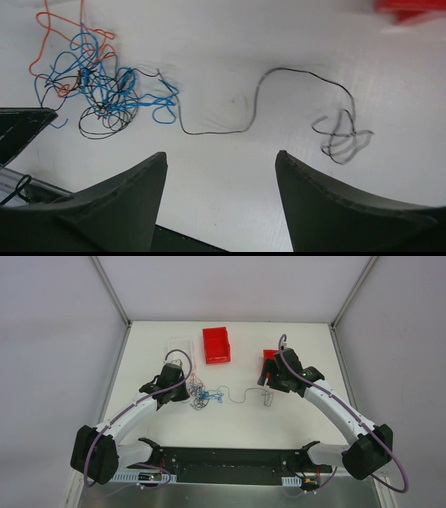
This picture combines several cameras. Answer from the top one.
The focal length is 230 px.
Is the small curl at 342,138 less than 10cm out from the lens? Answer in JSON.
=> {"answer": false}
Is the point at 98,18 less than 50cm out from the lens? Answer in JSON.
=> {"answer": true}
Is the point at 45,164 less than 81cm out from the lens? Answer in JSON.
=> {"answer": true}
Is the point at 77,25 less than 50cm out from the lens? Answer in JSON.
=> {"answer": true}
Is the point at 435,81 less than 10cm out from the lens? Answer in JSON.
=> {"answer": false}
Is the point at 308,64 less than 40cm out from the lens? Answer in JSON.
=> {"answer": true}
